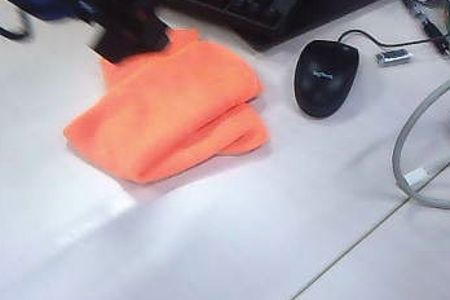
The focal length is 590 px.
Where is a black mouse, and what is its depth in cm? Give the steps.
Position in the image: (329, 62)
Endpoints: (296, 69), (350, 87)
Span in pixels = √((350 - 296)² + (87 - 69)²) = 57 px
Physical span ≈ 5.8 cm
Depth = focal length · physical span / span in pixels = 590 · 5.8 / 57 = 60.0 cm
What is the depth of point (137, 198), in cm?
52.0
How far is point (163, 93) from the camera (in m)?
0.58
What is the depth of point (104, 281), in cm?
46.8
